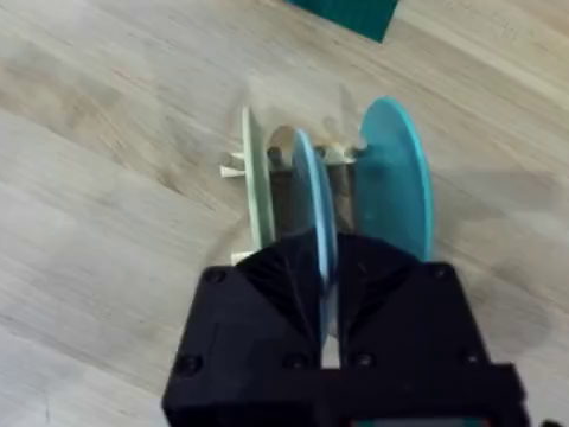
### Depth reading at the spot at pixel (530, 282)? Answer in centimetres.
30.6 cm

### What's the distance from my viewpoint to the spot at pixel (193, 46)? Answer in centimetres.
30.9 cm

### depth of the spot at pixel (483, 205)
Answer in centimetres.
30.5 cm

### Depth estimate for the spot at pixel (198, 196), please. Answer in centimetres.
31.4 cm

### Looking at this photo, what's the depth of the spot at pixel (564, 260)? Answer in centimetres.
30.4 cm

